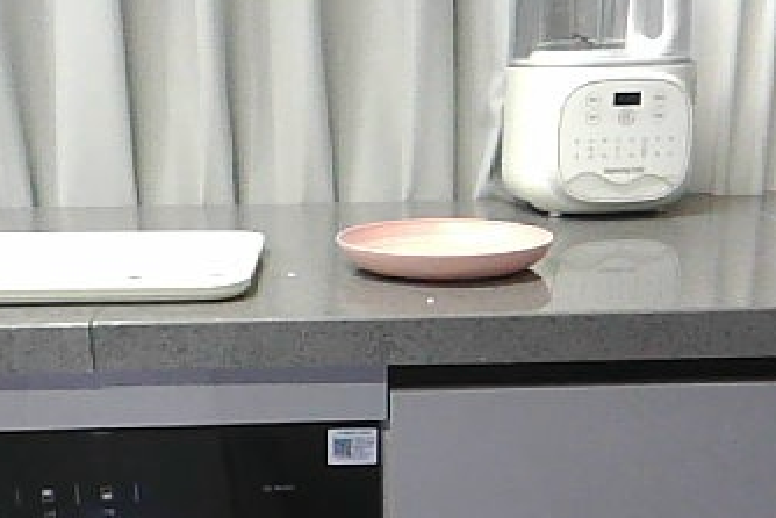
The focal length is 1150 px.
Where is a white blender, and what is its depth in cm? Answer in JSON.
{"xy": [595, 124], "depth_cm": 125.1}
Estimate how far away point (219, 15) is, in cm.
140.4
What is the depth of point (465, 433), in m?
0.914
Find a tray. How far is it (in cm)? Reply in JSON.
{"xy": [8, 268], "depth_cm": 105.7}
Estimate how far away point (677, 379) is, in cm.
90.6
